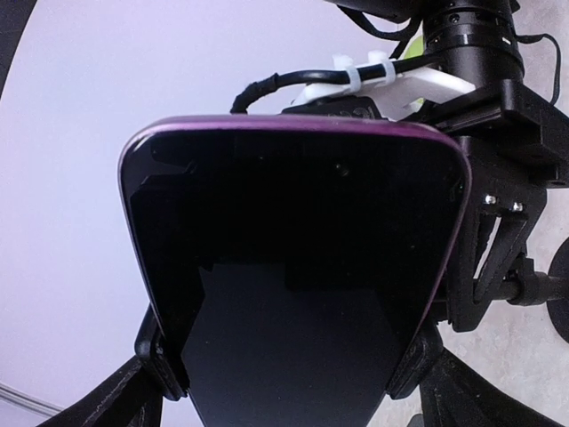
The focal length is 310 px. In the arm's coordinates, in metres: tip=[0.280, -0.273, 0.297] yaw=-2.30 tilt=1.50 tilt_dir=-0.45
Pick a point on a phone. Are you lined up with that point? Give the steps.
Phone: at (302, 267)
Where the gripper would land if lowered vertically: (289, 369)
Offset right in the image ≈ 0.044 m
Offset up in the image ≈ 0.007 m
Image right, in the arm's axes = (cos(yaw), sin(yaw)) = (cos(-2.30), sin(-2.30)) = (-0.666, -0.746)
Image up, in the arm's axes = (-sin(yaw), cos(yaw)) = (0.746, -0.666)
Move = offset right × image right + offset up × image up = 0.044 × (-0.666, -0.746) + 0.007 × (0.746, -0.666) = (-0.024, -0.037) m
Target = tip + move = (0.280, -0.273) + (-0.024, -0.037) = (0.256, -0.310) m
Length of the move = √((-0.024)² + (-0.037)²) = 0.044 m
Lined up (within 0.02 m)? 0.044 ≥ 0.02, so no
